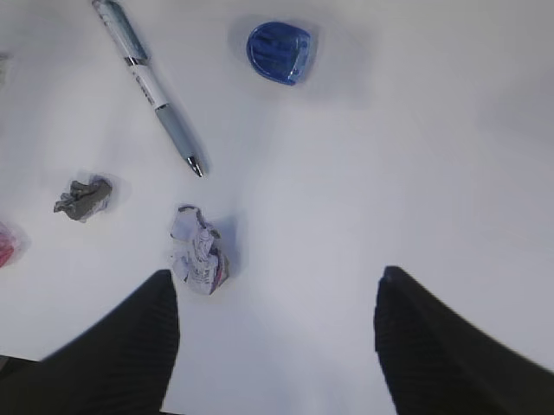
Input: How much up-down offset separates the blue pencil sharpener located at 278,47 from the TCP's approach line in the tool frame?
Output: A correction of 43 mm up.
Input: How much up-down offset separates the white pen located at 112,15 from the TCP's approach line in the tool frame?
Output: A correction of 62 mm up.
Input: How much do the fingers need to go left or right to get in line with the white pen located at 112,15?
Output: 105 mm left.
Input: Does the TCP fall short of the blue pencil sharpener located at 278,47 after 100 mm along its heading? (yes/no)
Output: yes
Input: what's the side-to-side gap from the fingers to the blue pencil sharpener located at 278,47
Output: Should be 7 mm right.
Input: Measured only along the gripper's pointing direction, how far away from the fingertips is the white pen located at 112,15?
Output: 216 mm from the fingertips.
